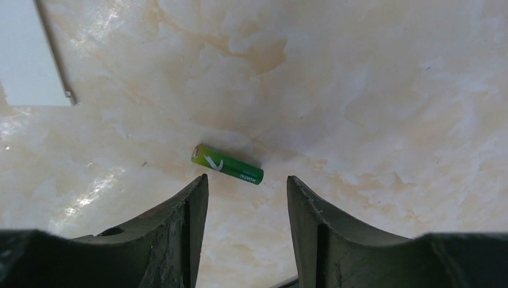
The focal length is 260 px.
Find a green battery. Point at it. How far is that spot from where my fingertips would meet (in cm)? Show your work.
Where the fingertips would meet: pixel (247, 181), depth ≈ 14.9 cm
Green battery: pixel (206, 157), depth ≈ 14.6 cm
Forward = object depth − fingertip depth = 14.6 − 14.9 = -0.3 cm
Right of the fingertips ≈ -2.3 cm
Down from the fingertips ≈ -1.4 cm
Total distance = √(forward² + right² + down²) = √((-0.3)² + (-2.3)² + (-1.4)²) = 2.7 cm
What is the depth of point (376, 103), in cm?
14.9
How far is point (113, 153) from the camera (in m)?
0.143
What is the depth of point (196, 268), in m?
0.119
